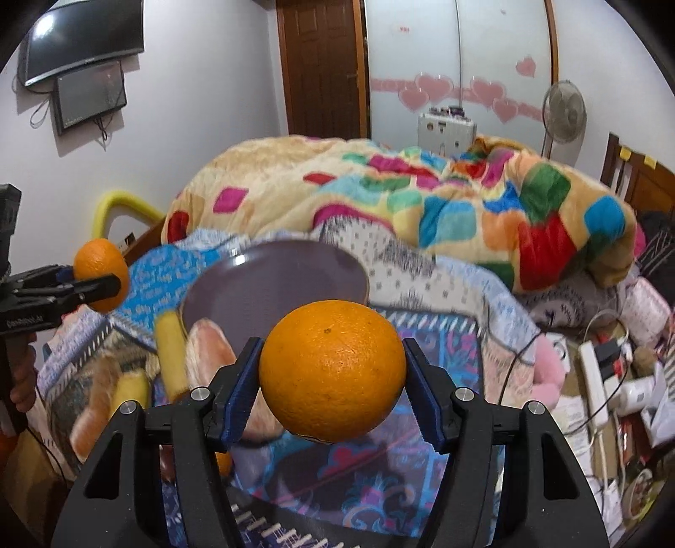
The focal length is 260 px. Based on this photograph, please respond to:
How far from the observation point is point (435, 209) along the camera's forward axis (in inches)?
18.89

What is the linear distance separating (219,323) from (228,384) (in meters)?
0.176

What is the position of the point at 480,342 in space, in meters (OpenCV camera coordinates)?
(0.137, 0.057, 0.203)

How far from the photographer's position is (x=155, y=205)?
3.960 ft

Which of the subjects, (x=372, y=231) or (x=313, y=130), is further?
(x=313, y=130)

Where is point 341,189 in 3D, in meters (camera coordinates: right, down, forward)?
(0.023, -0.178, 0.495)

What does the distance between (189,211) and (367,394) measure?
0.737 metres

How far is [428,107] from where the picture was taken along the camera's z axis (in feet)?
4.869

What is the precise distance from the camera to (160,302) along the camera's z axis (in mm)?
278

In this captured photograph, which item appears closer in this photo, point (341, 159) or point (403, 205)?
point (403, 205)

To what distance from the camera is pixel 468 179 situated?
30.58 inches

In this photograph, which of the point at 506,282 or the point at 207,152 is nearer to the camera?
the point at 506,282

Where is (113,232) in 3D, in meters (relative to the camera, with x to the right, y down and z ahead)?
(-1.092, -0.236, 0.966)

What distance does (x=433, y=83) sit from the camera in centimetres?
135.1

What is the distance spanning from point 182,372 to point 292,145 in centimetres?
89.6

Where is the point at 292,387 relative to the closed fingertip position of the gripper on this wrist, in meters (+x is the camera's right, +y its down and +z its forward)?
(-0.014, 0.000, -0.047)

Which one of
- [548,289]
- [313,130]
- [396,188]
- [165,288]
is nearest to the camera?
[165,288]

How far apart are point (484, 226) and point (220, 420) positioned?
512 mm

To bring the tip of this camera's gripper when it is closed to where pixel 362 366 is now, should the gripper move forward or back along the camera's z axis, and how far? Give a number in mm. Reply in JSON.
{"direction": "back", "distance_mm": 45}

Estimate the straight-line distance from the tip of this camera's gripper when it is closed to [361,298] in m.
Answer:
0.109

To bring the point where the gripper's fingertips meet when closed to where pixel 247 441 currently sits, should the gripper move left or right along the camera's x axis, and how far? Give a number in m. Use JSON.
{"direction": "left", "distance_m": 0.059}

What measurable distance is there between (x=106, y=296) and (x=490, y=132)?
6.995 ft

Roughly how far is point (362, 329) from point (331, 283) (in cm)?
17.6

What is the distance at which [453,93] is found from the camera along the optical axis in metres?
1.346

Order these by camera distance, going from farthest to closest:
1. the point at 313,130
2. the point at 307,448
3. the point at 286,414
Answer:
the point at 313,130 → the point at 307,448 → the point at 286,414

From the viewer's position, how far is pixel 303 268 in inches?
11.76

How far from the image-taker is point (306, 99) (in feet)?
7.114
